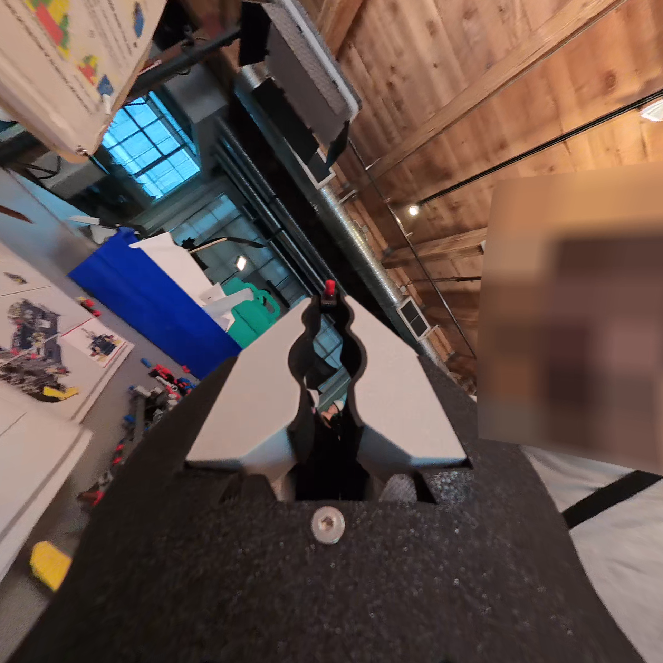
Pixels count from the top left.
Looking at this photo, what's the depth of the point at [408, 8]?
I'd estimate 2220mm.
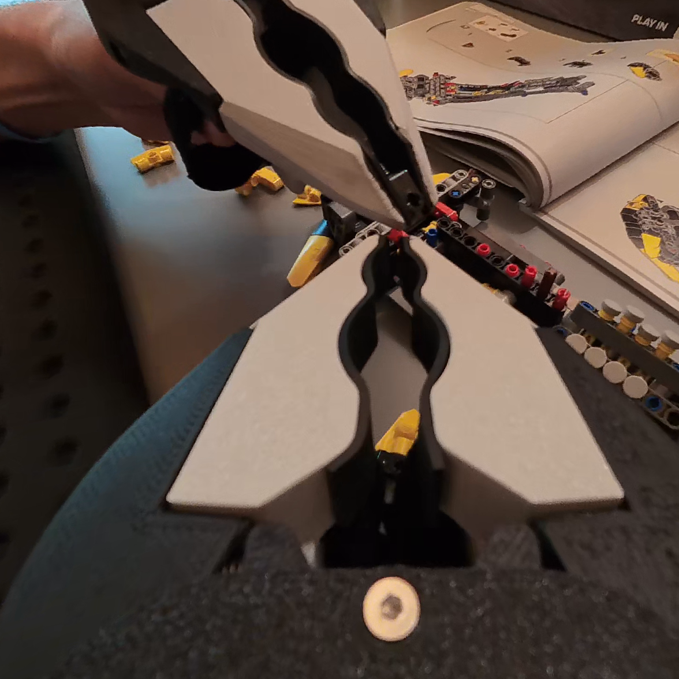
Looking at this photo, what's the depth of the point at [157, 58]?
I'd estimate 136mm.
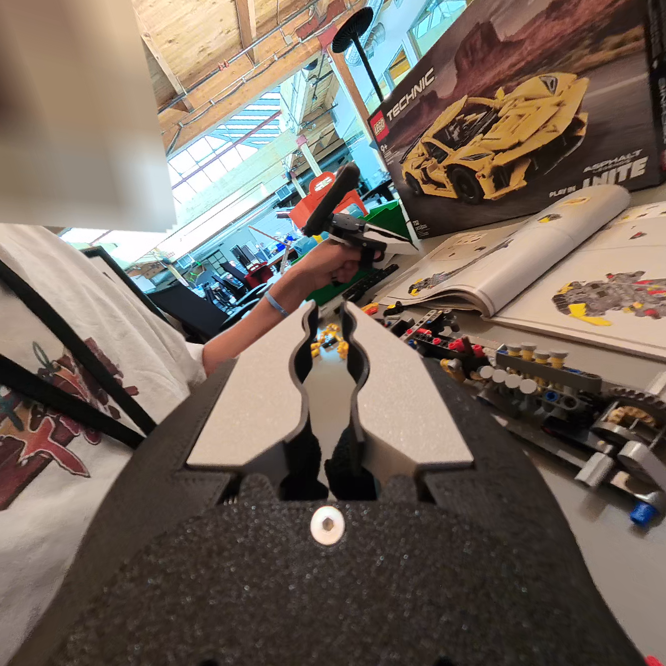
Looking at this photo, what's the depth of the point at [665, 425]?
I'd estimate 123mm.
